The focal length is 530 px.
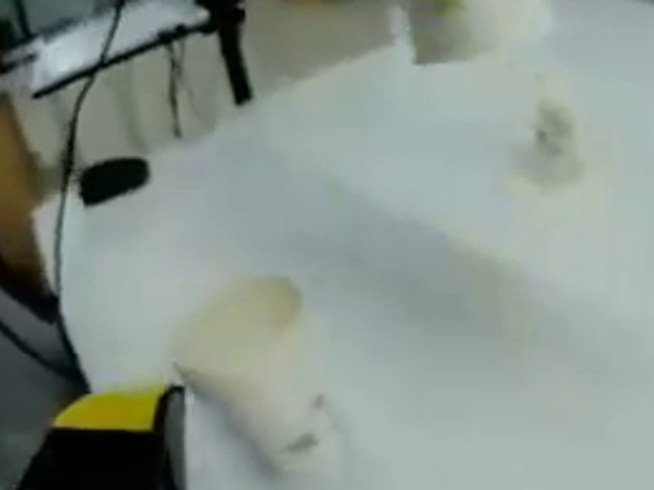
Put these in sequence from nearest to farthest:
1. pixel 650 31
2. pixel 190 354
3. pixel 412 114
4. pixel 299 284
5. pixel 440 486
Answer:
1. pixel 190 354
2. pixel 440 486
3. pixel 299 284
4. pixel 412 114
5. pixel 650 31

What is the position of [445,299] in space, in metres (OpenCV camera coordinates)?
(0.082, 0.039, 0.371)

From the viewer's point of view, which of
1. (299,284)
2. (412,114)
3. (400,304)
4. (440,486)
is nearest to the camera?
(440,486)

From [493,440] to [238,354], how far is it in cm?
14.6

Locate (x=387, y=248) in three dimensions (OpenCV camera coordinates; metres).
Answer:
(0.049, 0.003, 0.434)

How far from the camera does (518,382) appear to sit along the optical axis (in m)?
0.298

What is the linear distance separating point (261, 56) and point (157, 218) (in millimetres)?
3897

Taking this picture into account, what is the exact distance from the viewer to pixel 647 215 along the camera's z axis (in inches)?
15.06

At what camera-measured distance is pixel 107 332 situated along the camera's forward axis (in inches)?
16.82

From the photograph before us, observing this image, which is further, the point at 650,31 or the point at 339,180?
the point at 650,31

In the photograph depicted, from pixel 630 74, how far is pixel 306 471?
65.5 centimetres

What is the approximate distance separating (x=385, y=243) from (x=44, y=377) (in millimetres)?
301

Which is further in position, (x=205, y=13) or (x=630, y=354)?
(x=205, y=13)

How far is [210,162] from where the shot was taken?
64.5 cm

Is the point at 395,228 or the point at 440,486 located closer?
the point at 440,486

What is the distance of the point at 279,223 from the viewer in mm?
504

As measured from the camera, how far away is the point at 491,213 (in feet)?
1.441

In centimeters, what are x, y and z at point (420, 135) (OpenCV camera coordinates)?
(10.5, -12.4, 59.1)

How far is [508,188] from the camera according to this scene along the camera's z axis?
46.6 cm

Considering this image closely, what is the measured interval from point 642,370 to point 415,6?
0.243 metres

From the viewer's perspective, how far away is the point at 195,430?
0.328 m

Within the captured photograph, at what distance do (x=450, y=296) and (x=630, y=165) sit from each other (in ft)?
0.781

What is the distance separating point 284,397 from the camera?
0.779ft
